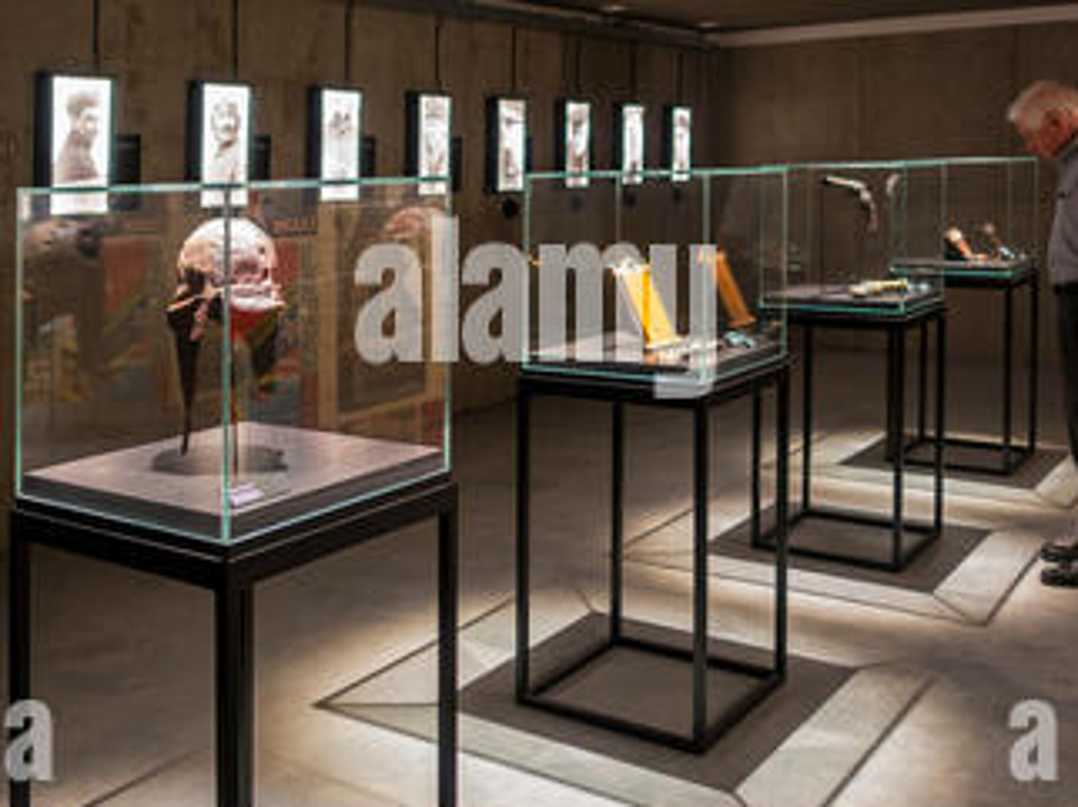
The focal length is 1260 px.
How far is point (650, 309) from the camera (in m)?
3.496
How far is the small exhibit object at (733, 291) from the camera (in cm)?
367.0
